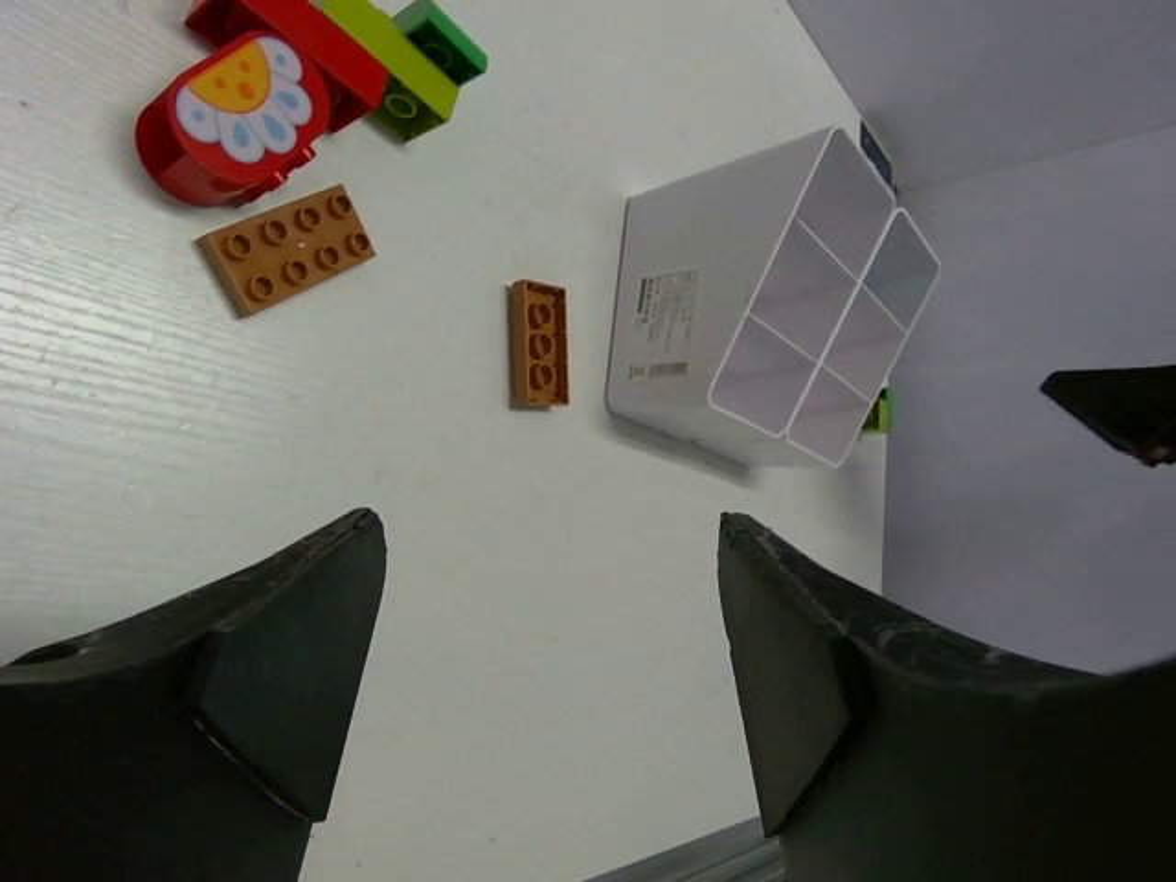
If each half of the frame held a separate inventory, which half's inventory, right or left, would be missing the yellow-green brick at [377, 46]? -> right
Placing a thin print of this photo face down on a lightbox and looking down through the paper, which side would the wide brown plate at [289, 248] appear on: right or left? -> right
